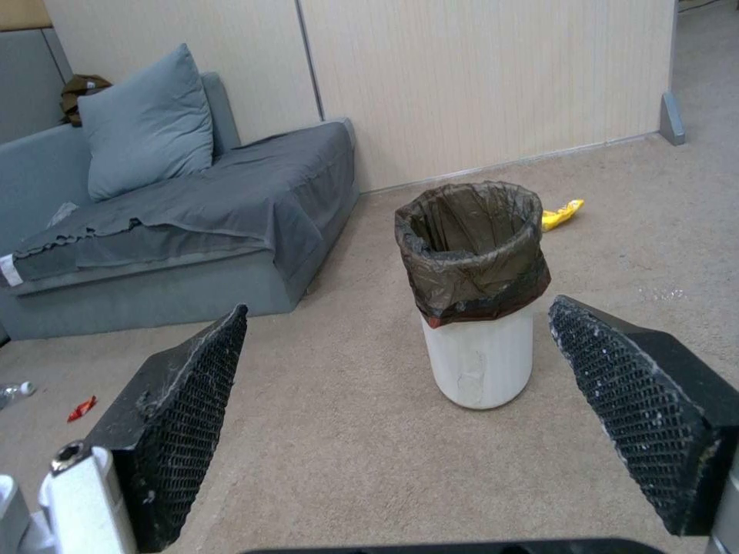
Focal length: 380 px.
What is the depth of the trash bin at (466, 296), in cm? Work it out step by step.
Real size: about 21.2 cm
Opposite edges: (416, 303), (546, 287)
Size in pixels = sqrt((546 - 416)^2 + (303 - 287)^2) = 131 px
Depth = focal length * real size / size in pixels = 380 * 21.2 / 131 = 61.5 cm
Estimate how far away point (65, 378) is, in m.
1.196
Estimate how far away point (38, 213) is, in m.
1.553
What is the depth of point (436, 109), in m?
1.542
